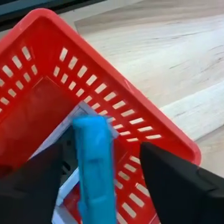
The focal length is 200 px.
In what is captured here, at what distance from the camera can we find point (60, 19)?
92mm

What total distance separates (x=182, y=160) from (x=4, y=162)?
11.4 centimetres

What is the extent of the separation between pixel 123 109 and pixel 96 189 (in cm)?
4.5

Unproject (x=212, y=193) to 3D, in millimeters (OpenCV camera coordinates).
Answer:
(28, 23, 60)

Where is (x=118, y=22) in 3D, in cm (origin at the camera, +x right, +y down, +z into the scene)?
(0.5, -7.2, 16.5)

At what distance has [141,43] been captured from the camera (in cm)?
17.0

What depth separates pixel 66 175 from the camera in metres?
0.131

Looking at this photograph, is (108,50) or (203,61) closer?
(108,50)

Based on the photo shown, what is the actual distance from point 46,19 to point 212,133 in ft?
0.529

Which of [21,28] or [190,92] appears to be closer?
[21,28]

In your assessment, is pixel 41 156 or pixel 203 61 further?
pixel 203 61

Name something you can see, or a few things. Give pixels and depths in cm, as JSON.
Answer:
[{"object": "red tray", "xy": [2, 112], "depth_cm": 12.5}]

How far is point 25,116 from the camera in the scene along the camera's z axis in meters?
0.137

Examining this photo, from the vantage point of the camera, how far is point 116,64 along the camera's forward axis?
16.2 cm

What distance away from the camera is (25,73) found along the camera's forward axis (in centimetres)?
11.8

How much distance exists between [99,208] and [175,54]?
0.139 meters

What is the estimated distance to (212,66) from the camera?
18.9cm

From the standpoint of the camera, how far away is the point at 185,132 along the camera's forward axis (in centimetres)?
17.6
